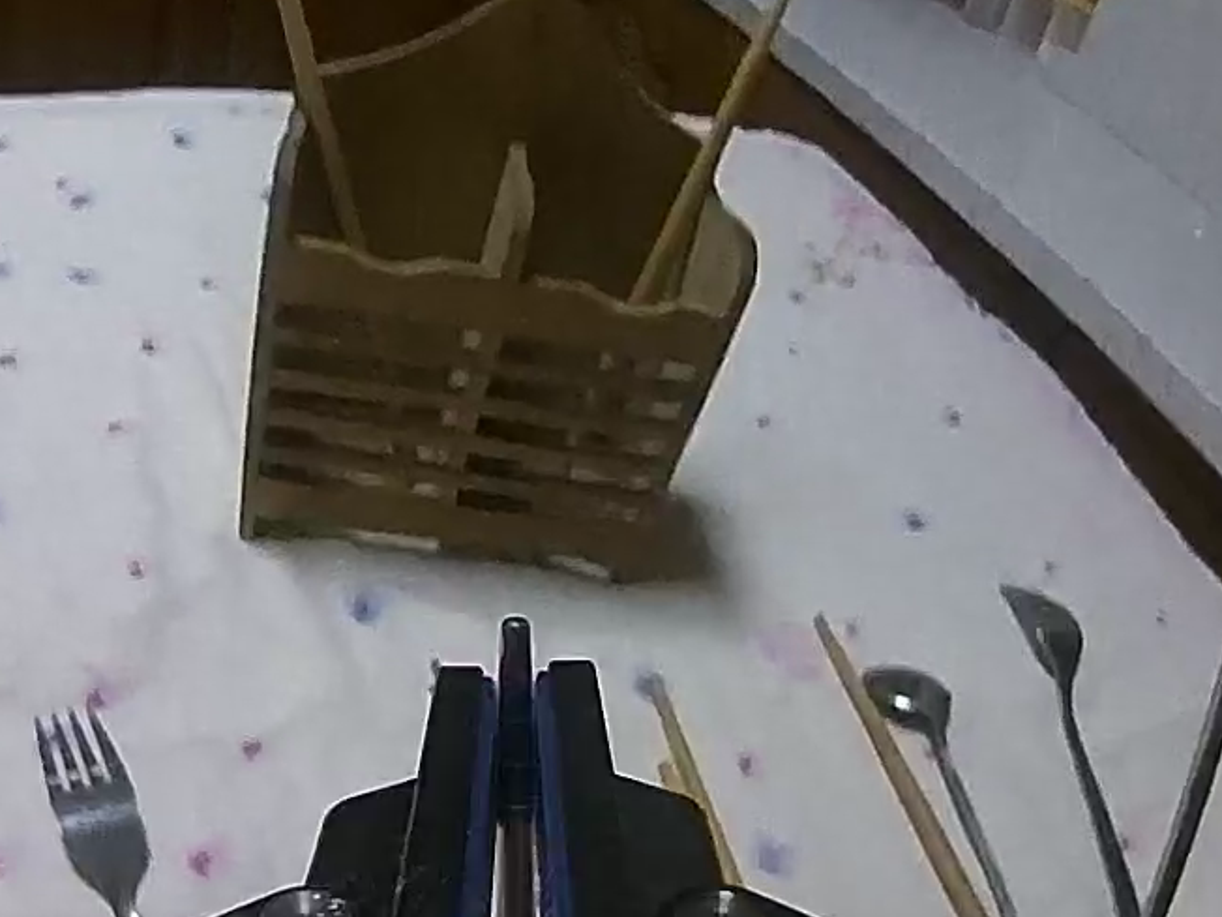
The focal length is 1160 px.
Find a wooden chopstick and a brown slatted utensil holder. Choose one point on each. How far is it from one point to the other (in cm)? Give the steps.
Wooden chopstick: pixel (906, 784), depth: about 36.2 cm
Brown slatted utensil holder: pixel (467, 387), depth: about 35.7 cm
Difference in the image plane: about 20.0 cm
Depth difference = 36.2 - 35.7 = 0.5 cm
Distance = sqrt(difference in the image plane^2 + depth difference^2) = sqrt(20.0^2 + 0.5^2) = 20.0 cm
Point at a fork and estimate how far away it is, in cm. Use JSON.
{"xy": [92, 794], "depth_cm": 29.0}
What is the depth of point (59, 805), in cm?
28.3
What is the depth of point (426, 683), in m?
0.353
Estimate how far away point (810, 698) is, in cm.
38.5
